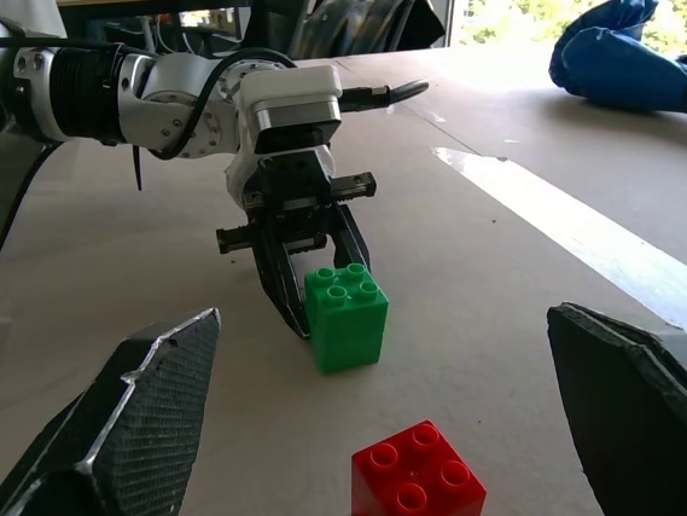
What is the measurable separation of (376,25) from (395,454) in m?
1.024

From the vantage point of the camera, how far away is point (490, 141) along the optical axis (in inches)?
18.64

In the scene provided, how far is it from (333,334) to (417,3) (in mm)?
963

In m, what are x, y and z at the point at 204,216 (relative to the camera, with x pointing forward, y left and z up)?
(0.350, 0.101, 0.029)

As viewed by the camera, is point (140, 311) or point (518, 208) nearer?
point (140, 311)

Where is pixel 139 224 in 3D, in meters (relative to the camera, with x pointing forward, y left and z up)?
(0.342, 0.146, 0.024)

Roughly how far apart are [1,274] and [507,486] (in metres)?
0.305

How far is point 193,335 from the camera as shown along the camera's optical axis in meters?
0.088

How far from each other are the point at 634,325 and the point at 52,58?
34.1cm

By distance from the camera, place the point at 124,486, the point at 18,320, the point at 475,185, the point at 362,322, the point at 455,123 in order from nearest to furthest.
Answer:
the point at 124,486, the point at 362,322, the point at 18,320, the point at 475,185, the point at 455,123

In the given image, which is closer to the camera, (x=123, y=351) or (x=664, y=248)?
(x=123, y=351)

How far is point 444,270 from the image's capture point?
0.298 metres

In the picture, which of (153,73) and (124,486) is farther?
(153,73)

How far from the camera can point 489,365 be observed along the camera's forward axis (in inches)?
9.14

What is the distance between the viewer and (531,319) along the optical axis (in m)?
0.260

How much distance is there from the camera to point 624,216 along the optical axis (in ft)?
1.151

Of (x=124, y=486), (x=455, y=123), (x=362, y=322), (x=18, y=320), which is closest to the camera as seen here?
(x=124, y=486)

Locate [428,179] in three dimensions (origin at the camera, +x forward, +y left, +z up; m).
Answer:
(0.406, -0.071, 0.066)

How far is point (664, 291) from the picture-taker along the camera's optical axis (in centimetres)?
27.8

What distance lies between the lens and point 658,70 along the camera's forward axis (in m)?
0.510

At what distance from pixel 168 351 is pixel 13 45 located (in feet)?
1.018

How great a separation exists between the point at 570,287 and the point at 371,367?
137mm

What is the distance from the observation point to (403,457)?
0.151 metres
